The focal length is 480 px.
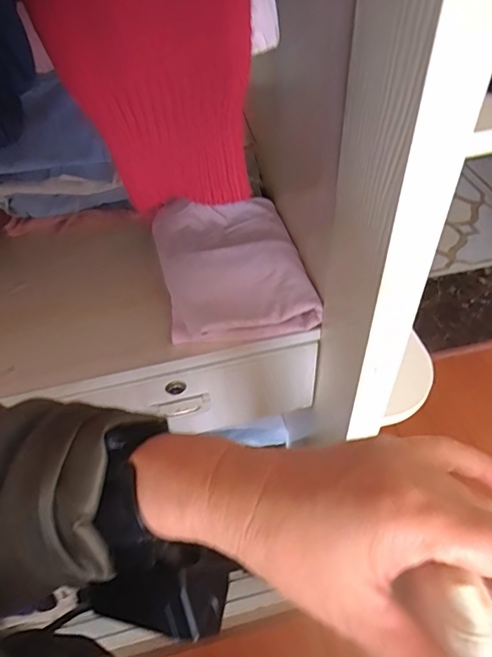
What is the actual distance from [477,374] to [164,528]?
139.7 centimetres

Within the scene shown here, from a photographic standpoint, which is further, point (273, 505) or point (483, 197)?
point (483, 197)

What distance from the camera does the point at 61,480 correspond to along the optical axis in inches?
8.34

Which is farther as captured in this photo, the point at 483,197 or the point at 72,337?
the point at 483,197

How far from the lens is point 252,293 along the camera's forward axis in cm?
53.2

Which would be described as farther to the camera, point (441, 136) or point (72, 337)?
point (72, 337)

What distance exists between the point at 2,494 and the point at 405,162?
0.283 m

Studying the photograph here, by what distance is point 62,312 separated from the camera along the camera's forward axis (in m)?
0.587

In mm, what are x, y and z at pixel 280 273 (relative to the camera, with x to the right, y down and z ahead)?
(38, -62, 537)

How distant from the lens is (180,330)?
1.728 ft

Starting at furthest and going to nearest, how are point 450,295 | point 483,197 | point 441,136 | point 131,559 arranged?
point 483,197 > point 450,295 > point 441,136 > point 131,559

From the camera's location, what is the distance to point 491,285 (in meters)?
1.579

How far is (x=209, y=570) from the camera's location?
22.3 cm

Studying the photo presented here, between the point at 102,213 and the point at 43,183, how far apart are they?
0.085m

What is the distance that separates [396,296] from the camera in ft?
1.226

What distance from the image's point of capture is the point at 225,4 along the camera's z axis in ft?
0.750

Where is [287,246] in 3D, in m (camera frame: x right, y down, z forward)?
(0.048, -0.095, 0.552)

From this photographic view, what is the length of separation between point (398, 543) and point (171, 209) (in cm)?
50.2

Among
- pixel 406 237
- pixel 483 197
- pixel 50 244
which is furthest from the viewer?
pixel 483 197

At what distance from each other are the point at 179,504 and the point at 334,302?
0.348 m

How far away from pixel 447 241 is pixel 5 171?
4.876 feet

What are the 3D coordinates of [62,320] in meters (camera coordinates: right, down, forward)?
(-0.223, -0.010, 0.580)

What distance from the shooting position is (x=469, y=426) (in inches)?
54.34
